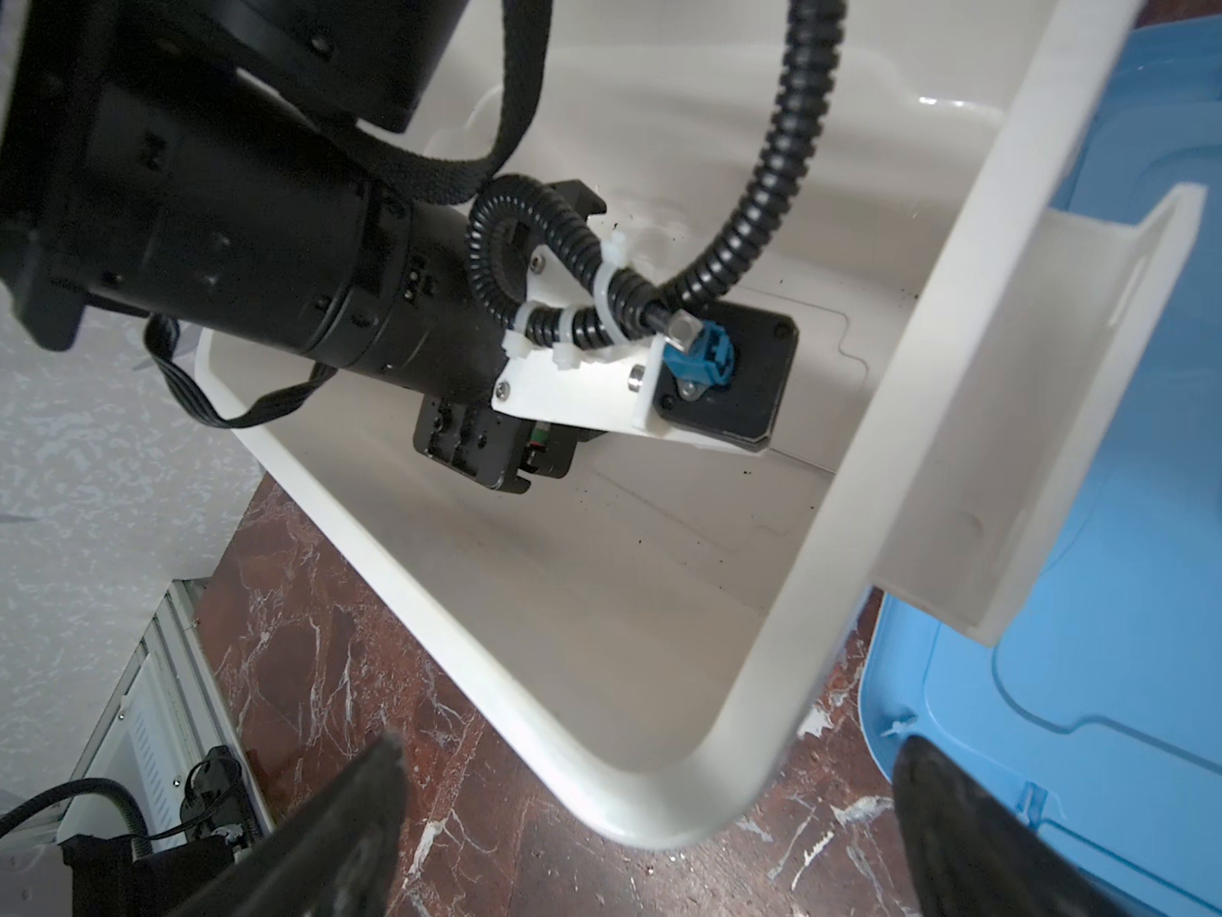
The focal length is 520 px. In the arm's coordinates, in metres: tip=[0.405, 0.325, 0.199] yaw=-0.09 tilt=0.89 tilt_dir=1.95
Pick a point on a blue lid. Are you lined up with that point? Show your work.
Blue lid: pixel (1220, 804)
Spot straight below the gripper: (671, 742)
Gap right in the picture ≈ 0.132 m
Gap up in the picture ≈ -0.033 m
Picture right, in the arm's axes = (cos(yaw), sin(yaw)) = (cos(-0.09), sin(-0.09)) = (0.996, -0.090)
Picture up, in the arm's axes = (-sin(yaw), cos(yaw)) = (0.090, 0.996)
Move = gap right × picture right + gap up × picture up = 0.132 × (0.996, -0.090) + (-0.033) × (0.090, 0.996) = (0.129, -0.045) m
Goal = tip + move = (0.405, 0.325) + (0.129, -0.045) = (0.534, 0.280) m
Distance to move = √(0.129² + (-0.045)²) = 0.137 m
Lined up (within 0.02 m)? 0.137 ≥ 0.02, so no
